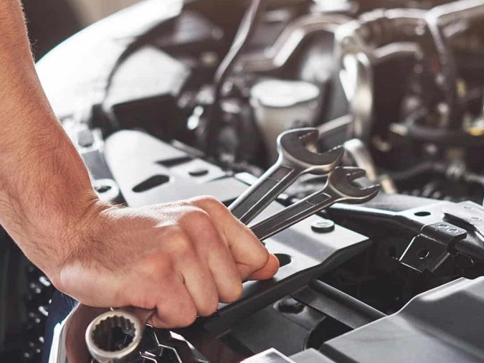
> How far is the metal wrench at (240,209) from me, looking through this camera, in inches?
The metal wrench at (240,209) sits about 27.4 inches away.
